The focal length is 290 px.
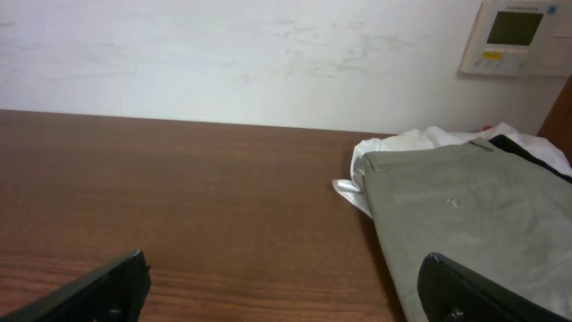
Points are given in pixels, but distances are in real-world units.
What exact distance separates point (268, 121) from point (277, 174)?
0.217 m

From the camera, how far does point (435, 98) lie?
24.87 inches

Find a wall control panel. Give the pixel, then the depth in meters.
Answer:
(513, 36), 0.570 meters

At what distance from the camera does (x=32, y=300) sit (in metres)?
0.260

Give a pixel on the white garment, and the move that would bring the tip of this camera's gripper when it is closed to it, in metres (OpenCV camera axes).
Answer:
[411,141], offset (0.239, -0.069, 0.445)

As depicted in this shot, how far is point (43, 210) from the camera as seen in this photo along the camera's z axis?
1.193 feet

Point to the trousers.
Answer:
(473, 215)

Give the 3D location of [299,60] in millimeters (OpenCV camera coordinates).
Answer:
(34, -203, 591)

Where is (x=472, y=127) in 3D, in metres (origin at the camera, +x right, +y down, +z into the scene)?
(0.437, -0.075, 0.665)

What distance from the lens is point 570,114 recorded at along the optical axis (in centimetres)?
61.0

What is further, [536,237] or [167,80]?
[167,80]

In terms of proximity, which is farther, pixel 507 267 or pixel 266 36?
pixel 266 36

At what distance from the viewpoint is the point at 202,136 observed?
22.57 inches

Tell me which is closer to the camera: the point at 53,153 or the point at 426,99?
the point at 53,153

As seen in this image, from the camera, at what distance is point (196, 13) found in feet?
1.796

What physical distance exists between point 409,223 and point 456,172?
0.144 meters

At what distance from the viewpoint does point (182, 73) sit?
1.966 ft

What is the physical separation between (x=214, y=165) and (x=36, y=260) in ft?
0.818

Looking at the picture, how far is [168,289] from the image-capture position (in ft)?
0.911

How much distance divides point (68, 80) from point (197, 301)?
23.00 inches
